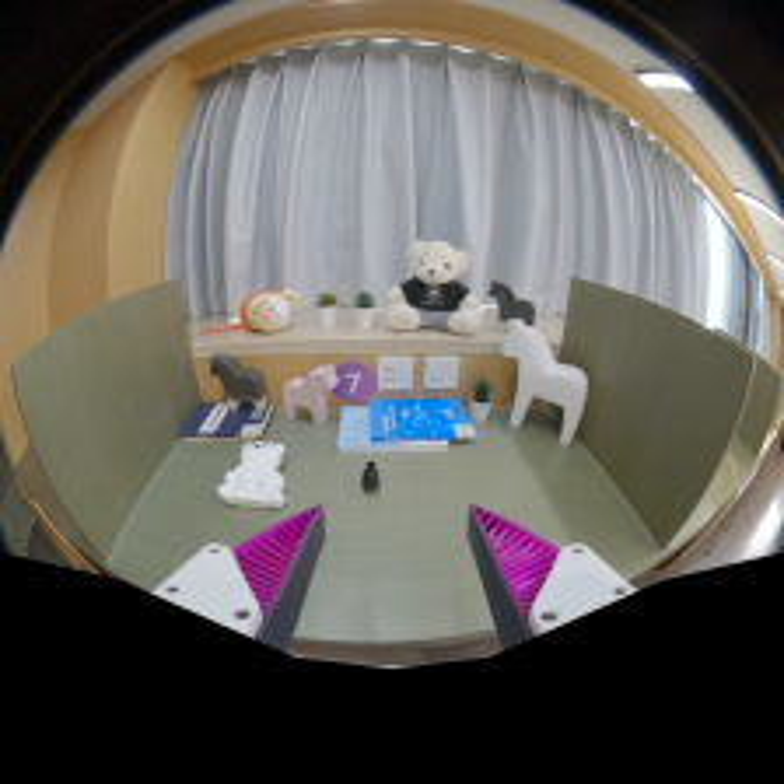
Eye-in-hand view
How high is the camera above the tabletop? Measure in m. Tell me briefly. The camera is at 0.415 m.
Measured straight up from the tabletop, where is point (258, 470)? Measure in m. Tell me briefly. It's 0.043 m up.
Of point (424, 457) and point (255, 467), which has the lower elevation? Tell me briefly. It's point (424, 457).
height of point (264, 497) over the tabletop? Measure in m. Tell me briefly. It's 0.030 m up.
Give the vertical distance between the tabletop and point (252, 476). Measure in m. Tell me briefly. Its height is 0.041 m.
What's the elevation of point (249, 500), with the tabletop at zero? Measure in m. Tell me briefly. It's 0.024 m up.
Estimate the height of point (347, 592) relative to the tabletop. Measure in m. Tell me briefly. It's 0.000 m up.
